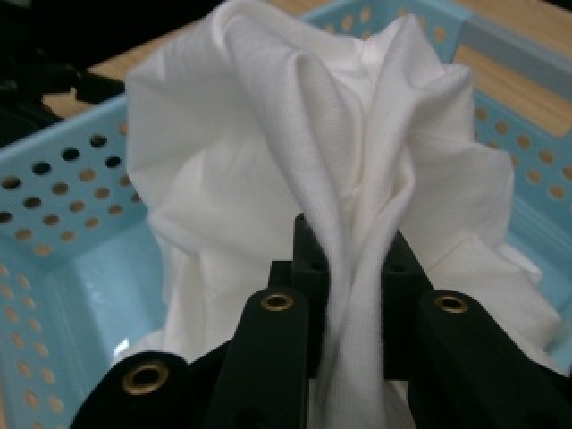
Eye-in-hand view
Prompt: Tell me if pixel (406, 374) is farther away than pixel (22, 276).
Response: no

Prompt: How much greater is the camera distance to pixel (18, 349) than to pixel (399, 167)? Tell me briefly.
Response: The range offset of pixel (18, 349) beyond pixel (399, 167) is 8.2 cm.

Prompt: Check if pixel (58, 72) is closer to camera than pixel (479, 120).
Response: no

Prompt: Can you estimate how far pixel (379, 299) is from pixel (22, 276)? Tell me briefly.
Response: Measured point to point, pixel (22, 276) and pixel (379, 299) are 21.5 cm apart.

